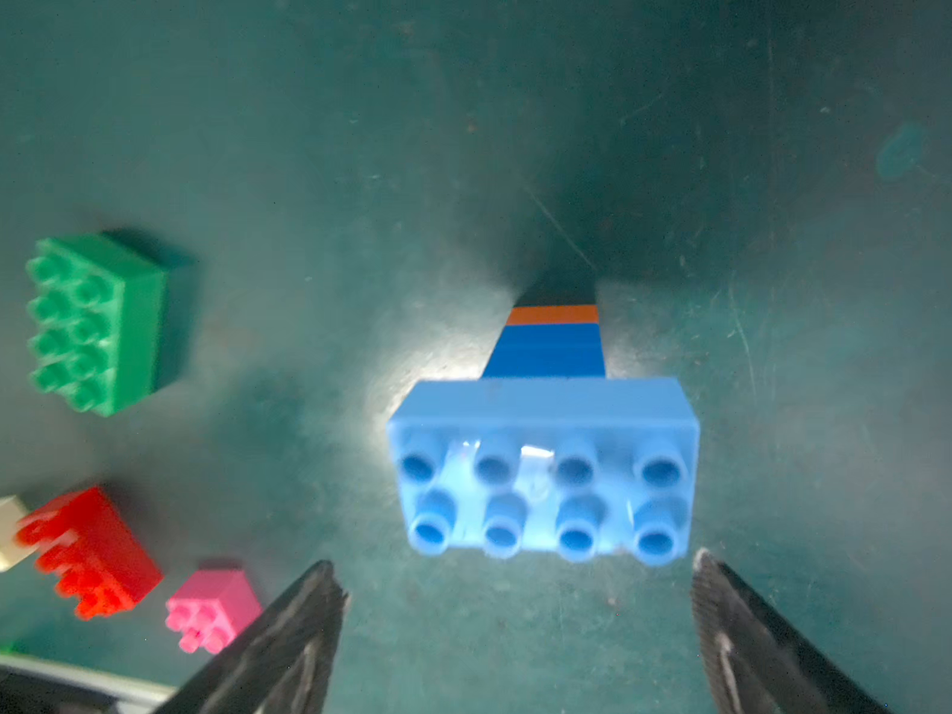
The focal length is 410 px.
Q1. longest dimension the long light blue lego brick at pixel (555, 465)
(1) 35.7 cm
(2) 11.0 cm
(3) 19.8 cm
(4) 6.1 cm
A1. 4

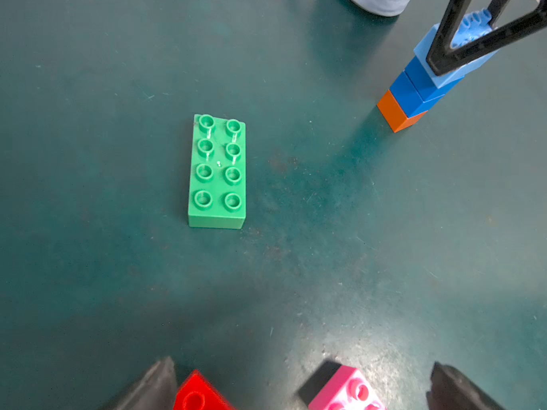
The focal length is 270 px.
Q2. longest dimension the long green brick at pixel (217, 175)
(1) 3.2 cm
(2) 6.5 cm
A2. 2

